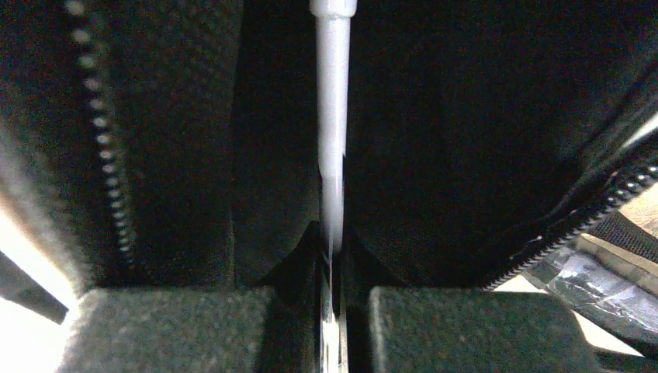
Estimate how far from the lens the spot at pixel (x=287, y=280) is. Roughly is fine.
8 cm
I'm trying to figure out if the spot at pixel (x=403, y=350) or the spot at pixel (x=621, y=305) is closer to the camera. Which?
the spot at pixel (x=403, y=350)
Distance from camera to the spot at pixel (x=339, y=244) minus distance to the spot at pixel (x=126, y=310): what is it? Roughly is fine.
8 cm
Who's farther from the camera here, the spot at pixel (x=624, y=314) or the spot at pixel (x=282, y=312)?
the spot at pixel (x=624, y=314)
